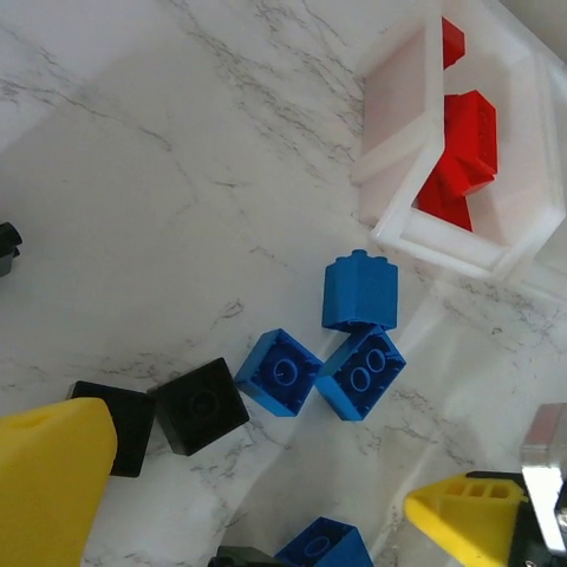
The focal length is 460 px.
### Alignment to the red lego at (454, 41), two components please: lateral and vertical.
[1] left by 70mm, then up by 61mm [2] right by 70mm, then down by 61mm [3] left by 70mm, then down by 61mm [4] right by 70mm, then up by 61mm
4

### How far does the TCP still need to travel forward to reach the level of the blue brick at (359, 282)?
[1] 89mm [2] 155mm [3] 270mm [4] 471mm
2

### Along the approach direction, how far must the gripper still advance to reach the red lego at (454, 41)?
[1] 584mm [2] 1204mm [3] 283mm
3

### How far should the hand move laterally to line up with the blue brick at (359, 282)?
right by 7mm

